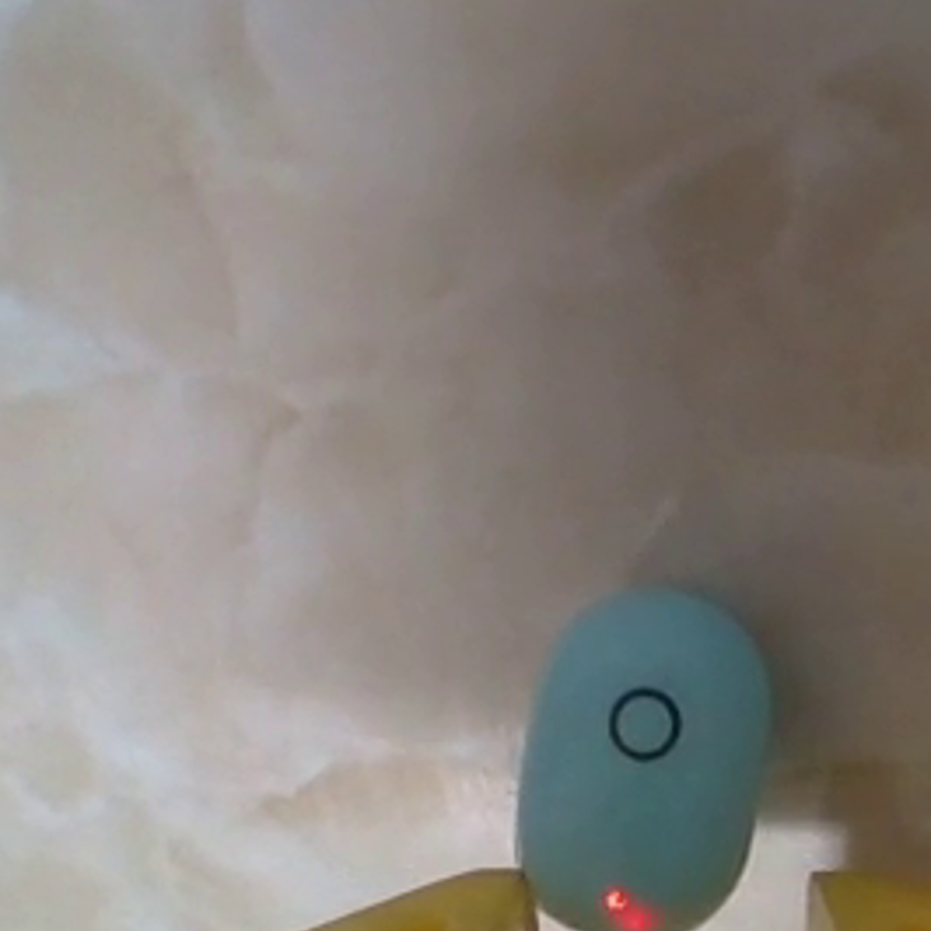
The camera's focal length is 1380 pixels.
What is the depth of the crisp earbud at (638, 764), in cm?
8.7
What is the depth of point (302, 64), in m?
0.09
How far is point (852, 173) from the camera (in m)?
0.08
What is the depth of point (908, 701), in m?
0.09
